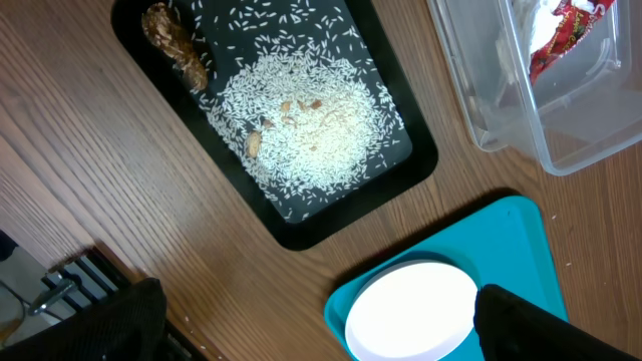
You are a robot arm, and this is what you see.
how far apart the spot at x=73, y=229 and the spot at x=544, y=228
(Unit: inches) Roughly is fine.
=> approx 22 inches
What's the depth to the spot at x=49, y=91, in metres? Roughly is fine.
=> Looks like 0.28 metres.
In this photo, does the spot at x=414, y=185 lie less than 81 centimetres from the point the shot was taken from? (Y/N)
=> Y
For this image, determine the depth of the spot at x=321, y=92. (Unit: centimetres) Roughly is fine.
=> Around 32 centimetres.
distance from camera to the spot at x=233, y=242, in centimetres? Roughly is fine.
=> Maybe 37 centimetres.
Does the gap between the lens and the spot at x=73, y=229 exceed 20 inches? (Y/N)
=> N
